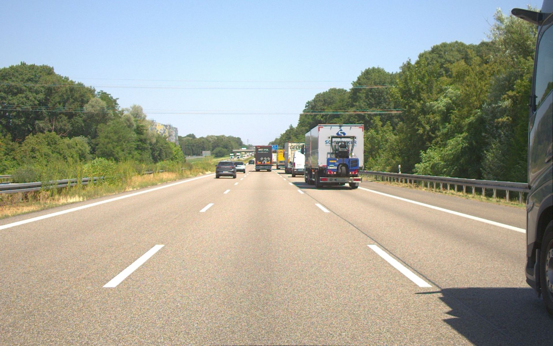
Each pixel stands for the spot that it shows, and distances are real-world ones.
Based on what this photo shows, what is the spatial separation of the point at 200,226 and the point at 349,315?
13.3 metres

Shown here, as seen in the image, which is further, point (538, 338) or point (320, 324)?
point (320, 324)

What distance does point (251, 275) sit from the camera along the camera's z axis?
1329cm

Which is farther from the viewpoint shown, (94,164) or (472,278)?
(94,164)

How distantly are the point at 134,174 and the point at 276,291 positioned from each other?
45569 millimetres

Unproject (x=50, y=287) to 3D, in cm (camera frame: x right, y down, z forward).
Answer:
(-269, 141, 1185)

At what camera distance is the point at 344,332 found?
8.94 m

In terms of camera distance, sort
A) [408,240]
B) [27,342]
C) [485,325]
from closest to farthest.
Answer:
[27,342] → [485,325] → [408,240]

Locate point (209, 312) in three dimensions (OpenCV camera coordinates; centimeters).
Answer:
(-66, 144, 1003)

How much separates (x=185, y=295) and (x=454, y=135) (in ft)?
177

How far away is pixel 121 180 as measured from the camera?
49.9 m

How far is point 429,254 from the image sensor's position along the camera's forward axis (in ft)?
53.9

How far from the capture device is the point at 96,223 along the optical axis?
23.7 meters

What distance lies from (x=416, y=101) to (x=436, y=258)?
60.9m

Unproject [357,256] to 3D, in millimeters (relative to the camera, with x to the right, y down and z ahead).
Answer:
(1338, 1401, 15961)

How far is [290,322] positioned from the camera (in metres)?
9.44

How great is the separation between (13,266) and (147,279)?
2607mm

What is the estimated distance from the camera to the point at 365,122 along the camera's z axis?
53.9 m

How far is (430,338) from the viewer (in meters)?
8.60

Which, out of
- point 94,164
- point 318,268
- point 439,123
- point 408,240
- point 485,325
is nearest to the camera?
point 485,325

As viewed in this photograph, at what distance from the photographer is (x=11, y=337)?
27.9 ft

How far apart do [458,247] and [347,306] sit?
7.71m

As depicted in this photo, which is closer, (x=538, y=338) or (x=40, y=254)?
(x=538, y=338)
